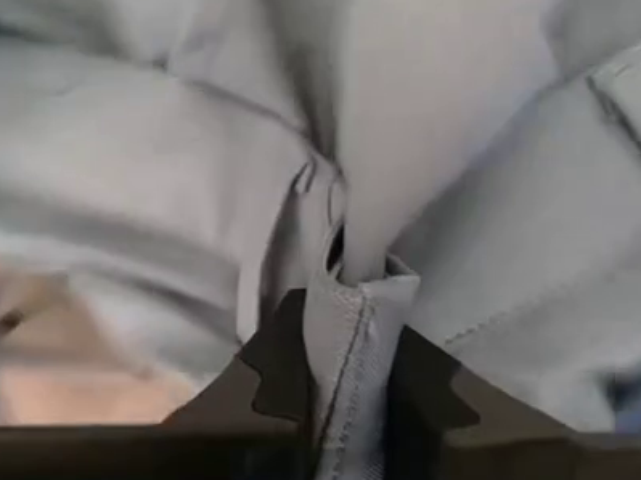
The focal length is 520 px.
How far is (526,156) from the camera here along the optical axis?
114 mm

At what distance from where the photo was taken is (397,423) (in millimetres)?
74

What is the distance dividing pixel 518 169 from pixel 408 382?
63mm

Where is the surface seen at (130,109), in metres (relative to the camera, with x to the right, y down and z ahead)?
(-0.049, -0.033, 0.129)

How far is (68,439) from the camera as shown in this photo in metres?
0.033

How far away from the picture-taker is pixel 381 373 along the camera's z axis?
0.077 m

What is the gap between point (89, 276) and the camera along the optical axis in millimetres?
135

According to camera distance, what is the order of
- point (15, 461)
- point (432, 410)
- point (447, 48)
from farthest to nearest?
point (447, 48) → point (432, 410) → point (15, 461)

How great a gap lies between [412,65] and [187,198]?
2.43 inches

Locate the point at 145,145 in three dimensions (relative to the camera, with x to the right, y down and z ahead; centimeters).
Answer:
(-4.5, -2.4, 12.9)

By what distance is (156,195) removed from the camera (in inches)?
5.10

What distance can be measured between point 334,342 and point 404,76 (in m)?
0.060

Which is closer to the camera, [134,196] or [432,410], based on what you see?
[432,410]

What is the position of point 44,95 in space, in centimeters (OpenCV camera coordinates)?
(-7.3, -3.8, 13.1)

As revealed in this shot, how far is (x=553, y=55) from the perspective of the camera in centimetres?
11.1

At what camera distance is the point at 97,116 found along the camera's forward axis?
130mm

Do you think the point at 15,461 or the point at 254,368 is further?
the point at 254,368

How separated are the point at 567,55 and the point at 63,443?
0.380ft

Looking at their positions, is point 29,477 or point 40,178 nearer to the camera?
point 29,477

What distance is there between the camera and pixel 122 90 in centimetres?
12.9

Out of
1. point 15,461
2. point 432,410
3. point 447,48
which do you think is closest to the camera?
point 15,461

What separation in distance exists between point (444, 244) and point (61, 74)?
106 millimetres
